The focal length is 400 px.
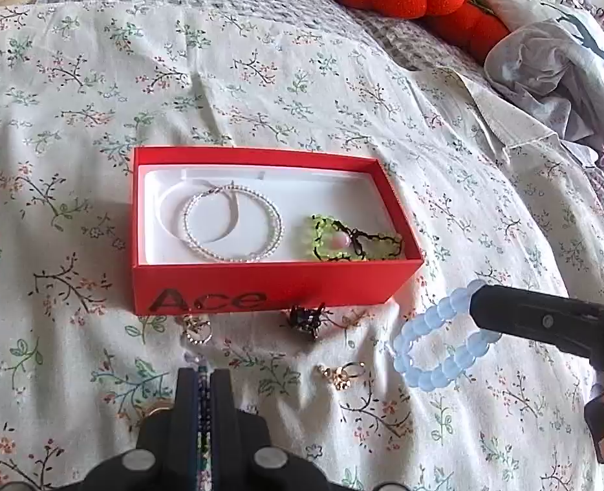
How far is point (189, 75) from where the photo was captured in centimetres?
40.9

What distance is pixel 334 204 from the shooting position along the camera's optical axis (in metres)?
0.283

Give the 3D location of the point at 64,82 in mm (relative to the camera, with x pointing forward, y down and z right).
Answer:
(349, -186, -243)

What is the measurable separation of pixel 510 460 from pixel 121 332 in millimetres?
305

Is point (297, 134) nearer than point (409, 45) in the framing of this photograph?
Yes

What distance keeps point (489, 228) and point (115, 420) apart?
16.44 inches

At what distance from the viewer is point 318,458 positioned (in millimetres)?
195

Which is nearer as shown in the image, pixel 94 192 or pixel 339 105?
pixel 94 192

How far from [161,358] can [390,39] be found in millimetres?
739

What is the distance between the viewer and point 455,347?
0.301 meters

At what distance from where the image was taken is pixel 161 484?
0.065 m

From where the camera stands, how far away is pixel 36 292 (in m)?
0.201

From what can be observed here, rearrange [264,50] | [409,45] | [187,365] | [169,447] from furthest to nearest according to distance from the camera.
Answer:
1. [409,45]
2. [264,50]
3. [187,365]
4. [169,447]

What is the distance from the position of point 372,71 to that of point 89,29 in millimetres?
372

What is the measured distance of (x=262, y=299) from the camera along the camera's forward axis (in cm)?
24.3

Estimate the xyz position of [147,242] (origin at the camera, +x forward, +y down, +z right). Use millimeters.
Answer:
(215, -2, -88)

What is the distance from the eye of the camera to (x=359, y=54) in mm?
527
